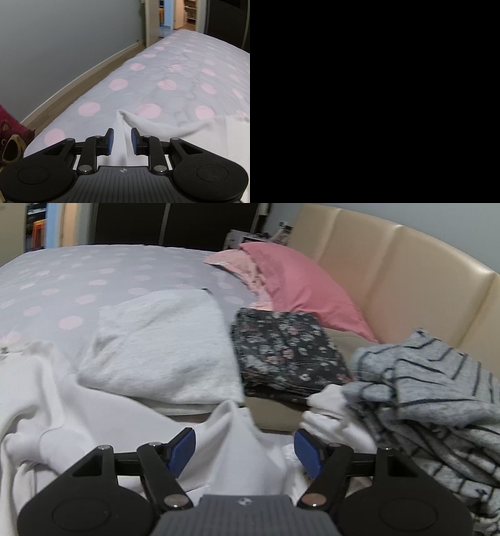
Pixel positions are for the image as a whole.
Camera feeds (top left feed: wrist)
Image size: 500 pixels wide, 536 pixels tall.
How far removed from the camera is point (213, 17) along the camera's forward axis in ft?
4.481

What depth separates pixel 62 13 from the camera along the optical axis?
2.611ft

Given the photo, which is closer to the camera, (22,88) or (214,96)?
(214,96)

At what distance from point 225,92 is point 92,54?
4.169 feet

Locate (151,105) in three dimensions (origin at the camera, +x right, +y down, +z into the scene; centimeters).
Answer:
(7.8, 1.3, 37.3)

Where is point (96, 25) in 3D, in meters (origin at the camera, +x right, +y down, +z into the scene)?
(-0.297, -0.809, 1.143)

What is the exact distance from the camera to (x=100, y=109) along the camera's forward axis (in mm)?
375

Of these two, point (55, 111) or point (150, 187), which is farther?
point (55, 111)

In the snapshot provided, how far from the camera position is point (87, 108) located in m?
0.381

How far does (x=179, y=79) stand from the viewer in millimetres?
460

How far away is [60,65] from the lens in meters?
1.049

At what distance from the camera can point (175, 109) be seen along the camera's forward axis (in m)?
0.355

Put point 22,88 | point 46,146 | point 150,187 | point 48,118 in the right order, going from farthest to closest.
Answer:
point 48,118, point 22,88, point 46,146, point 150,187

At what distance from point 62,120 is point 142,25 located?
1.933 metres

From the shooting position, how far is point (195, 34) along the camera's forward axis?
99.6cm

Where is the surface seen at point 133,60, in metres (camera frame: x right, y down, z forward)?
(0.041, -0.193, 0.579)

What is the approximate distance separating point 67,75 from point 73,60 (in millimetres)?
160

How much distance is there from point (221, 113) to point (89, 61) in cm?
129.8

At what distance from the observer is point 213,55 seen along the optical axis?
632 millimetres

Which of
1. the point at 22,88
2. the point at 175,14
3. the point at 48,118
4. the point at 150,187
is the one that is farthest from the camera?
the point at 175,14

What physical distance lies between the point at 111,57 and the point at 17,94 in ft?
3.831

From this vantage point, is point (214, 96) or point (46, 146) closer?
point (46, 146)

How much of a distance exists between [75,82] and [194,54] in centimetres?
114.1
